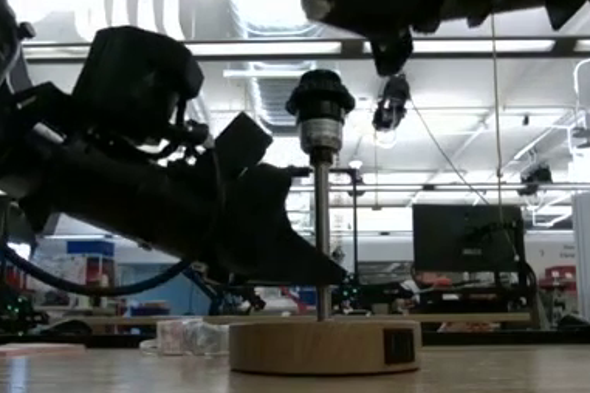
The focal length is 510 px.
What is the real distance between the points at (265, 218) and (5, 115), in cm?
18.3
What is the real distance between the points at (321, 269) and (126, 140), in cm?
16.6
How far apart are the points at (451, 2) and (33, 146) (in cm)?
31.8
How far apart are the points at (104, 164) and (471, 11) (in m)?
0.306
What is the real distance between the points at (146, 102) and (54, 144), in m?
0.082
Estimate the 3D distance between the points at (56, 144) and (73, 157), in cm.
5.7
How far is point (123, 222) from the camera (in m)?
0.332
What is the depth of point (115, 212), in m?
0.328
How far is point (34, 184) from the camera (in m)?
0.355
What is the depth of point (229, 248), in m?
0.275
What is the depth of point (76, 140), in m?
0.328
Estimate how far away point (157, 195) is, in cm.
32.9
